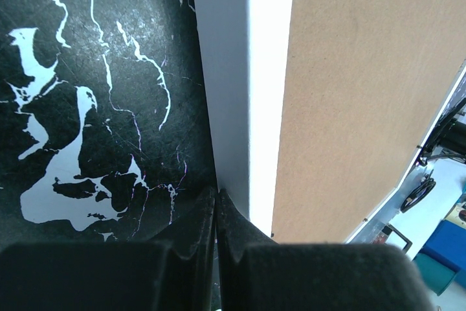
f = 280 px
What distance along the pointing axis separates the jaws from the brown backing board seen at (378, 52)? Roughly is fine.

7cm

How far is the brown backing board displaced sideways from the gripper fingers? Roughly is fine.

10cm to the right

